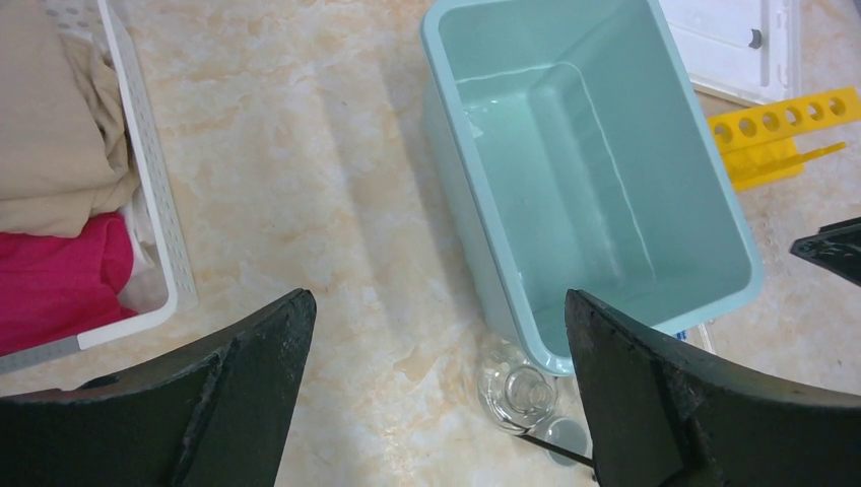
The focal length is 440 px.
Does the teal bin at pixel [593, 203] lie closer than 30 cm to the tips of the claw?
No.
